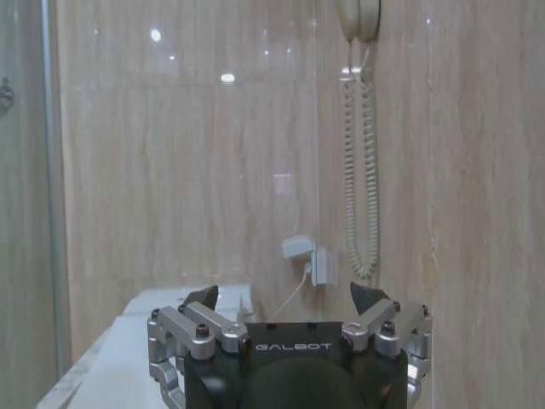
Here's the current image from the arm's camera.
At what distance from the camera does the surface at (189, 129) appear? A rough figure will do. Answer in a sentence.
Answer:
Seen from the camera, the surface at (189, 129) lies at a depth of 44in.
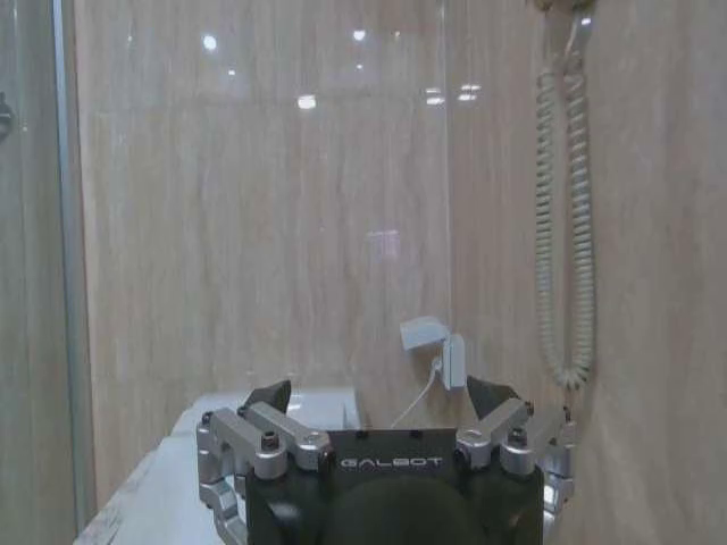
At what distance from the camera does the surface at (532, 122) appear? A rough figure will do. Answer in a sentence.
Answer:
Seen from the camera, the surface at (532, 122) lies at a depth of 19in.
